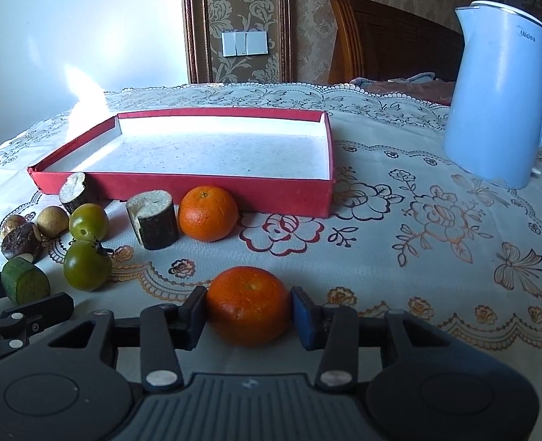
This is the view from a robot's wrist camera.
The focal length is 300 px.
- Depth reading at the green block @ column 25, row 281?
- Around 14.1cm.
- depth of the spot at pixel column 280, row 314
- Around 12.4cm.
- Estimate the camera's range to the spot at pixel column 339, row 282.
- Around 18.1cm.
